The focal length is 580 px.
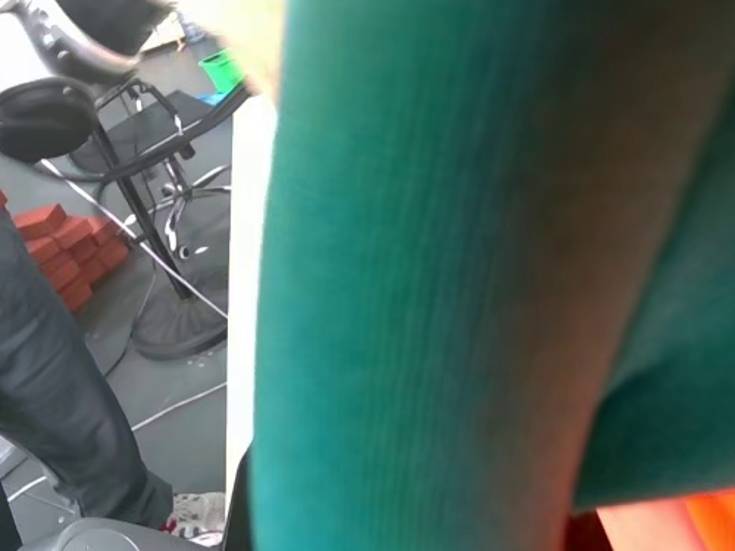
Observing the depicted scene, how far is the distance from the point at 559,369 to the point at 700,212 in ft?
0.08

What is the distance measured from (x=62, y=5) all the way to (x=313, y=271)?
12.08 inches

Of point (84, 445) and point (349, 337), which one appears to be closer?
point (349, 337)

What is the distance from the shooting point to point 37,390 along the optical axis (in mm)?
748

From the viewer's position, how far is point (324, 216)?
0.06 m

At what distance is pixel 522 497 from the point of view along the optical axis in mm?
67

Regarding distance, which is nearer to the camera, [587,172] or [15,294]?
[587,172]

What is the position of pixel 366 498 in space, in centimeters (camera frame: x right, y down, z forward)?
(0.0, 2.5, 6.4)

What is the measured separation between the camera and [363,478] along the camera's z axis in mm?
64

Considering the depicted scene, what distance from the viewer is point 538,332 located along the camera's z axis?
0.06m

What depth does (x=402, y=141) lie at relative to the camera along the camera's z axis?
0.190 ft

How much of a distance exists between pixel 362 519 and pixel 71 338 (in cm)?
82.8

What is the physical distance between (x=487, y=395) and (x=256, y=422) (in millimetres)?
27

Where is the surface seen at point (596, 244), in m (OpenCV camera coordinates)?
(0.024, -0.003, 0.063)

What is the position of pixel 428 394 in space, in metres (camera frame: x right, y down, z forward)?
(0.006, 0.013, 0.062)

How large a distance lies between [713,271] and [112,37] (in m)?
0.32

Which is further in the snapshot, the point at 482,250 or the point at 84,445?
the point at 84,445

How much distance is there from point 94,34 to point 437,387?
0.31m

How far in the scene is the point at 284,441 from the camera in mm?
66

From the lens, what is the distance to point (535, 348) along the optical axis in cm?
6.4

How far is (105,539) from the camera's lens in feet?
1.11
